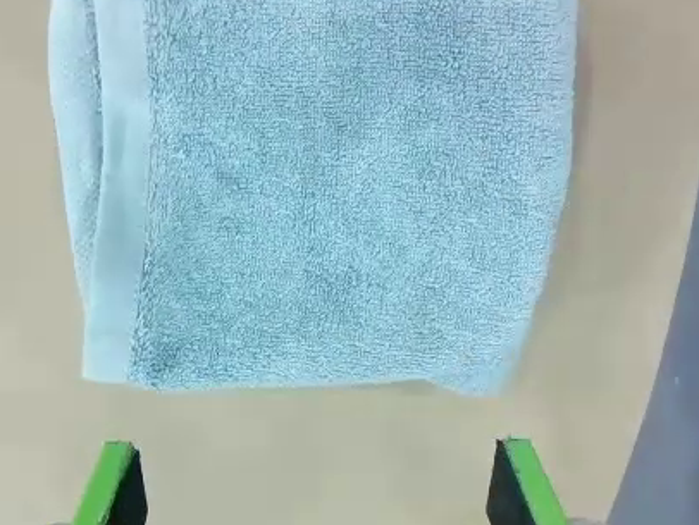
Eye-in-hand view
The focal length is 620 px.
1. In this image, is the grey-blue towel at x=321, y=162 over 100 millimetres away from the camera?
yep
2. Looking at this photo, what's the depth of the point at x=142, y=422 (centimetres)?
The camera is 34.9 centimetres from the point at x=142, y=422.
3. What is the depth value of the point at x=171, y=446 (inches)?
Approximately 14.0 inches.
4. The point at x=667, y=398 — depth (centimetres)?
It's roughly 129.2 centimetres from the lens.
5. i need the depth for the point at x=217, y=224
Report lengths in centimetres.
About 23.1 centimetres from the camera.
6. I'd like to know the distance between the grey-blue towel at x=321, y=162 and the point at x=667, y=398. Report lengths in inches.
I'd say 52.9 inches.
